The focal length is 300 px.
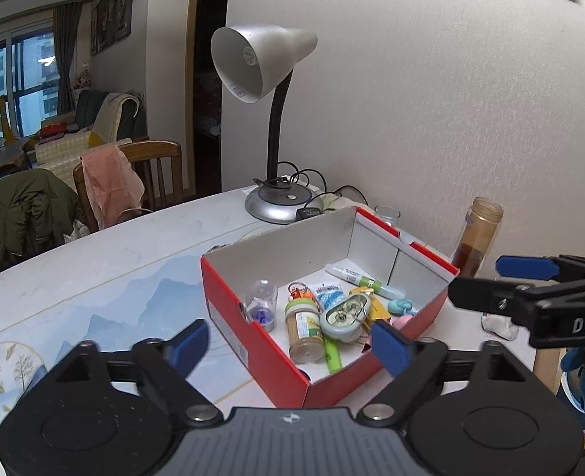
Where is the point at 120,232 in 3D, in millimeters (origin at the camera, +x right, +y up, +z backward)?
(-365, 14, -568)

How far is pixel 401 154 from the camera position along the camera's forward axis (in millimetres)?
677

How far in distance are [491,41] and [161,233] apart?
79.2 centimetres

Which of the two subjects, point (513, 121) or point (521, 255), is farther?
point (521, 255)

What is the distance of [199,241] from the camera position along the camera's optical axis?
0.56 metres

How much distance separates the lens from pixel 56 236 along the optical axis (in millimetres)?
955

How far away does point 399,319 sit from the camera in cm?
40.3

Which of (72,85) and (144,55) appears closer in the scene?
(144,55)

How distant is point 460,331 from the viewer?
1.371ft

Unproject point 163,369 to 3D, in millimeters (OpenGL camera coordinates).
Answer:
(-37, -38, -75)

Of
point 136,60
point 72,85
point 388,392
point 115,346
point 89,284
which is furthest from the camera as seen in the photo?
point 72,85

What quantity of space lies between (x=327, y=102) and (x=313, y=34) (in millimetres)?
333

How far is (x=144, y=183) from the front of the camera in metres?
1.14

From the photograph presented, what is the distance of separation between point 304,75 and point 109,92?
265.7 centimetres

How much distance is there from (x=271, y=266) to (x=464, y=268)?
334 millimetres

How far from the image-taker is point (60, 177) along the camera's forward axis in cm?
138.1

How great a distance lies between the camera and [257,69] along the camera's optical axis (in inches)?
17.56

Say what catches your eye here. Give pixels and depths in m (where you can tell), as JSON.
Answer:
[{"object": "marker", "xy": [363, 280], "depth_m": 0.464}, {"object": "green-lidded jar", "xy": [303, 333], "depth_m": 0.349}, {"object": "red shoebox", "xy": [253, 346], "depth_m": 0.295}, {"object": "clear dome vial", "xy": [262, 301]}, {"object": "silver desk lamp", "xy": [265, 60], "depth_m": 0.373}]
